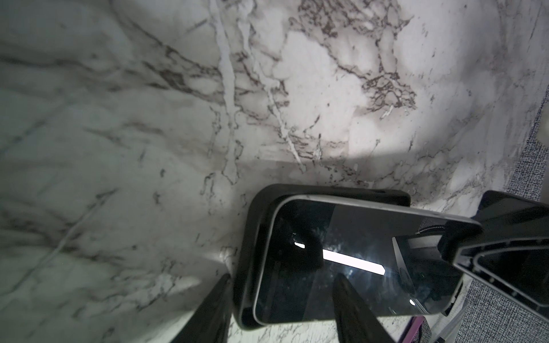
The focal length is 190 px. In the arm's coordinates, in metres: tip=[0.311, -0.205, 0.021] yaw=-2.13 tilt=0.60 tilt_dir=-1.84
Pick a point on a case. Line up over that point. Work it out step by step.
Case: at (246, 252)
Where the gripper would land: (280, 286)
Offset right in the picture ≈ -0.012 m
Offset up in the picture ≈ 0.017 m
Picture right, in the arm's axes = (cos(yaw), sin(yaw)) = (cos(-2.13), sin(-2.13)) = (-0.531, -0.848)
Picture up, in the arm's axes = (-sin(yaw), cos(yaw)) = (0.848, -0.531)
Move = offset right × picture right + offset up × picture up = -0.012 × (-0.531, -0.848) + 0.017 × (0.848, -0.531) = (0.021, 0.001) m
Target = tip + move = (0.311, -0.205) + (0.021, 0.001) = (0.332, -0.204) m
Distance to move = √(0.021² + 0.001²) = 0.021 m
Lined up before moving (within 0.02 m)? 0.021 ≥ 0.02, so no
